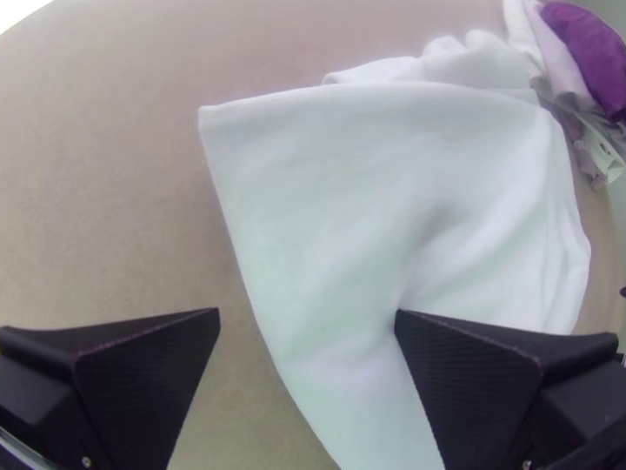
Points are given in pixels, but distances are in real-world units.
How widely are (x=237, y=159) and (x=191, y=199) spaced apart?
43 millimetres

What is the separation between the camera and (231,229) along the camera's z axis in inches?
4.04

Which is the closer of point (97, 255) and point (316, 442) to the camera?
point (97, 255)

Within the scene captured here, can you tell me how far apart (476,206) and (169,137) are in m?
0.146

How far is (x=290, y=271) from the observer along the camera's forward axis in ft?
0.336

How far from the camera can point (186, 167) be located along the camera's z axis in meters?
0.128

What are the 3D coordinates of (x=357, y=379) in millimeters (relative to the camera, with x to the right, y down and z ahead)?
(17, 54, 104)

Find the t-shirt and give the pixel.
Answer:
(362, 200)

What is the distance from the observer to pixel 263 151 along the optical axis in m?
0.098

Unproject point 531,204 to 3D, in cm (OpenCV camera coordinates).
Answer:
(11.2, -1.6, 12.3)

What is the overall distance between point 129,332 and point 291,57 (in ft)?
0.533

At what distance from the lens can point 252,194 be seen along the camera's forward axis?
3.92 inches

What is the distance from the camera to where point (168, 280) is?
0.392 ft

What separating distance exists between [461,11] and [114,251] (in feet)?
1.267

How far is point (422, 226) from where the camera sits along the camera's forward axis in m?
0.113

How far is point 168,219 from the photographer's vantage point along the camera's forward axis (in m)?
0.123

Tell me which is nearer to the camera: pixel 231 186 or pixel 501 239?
pixel 231 186
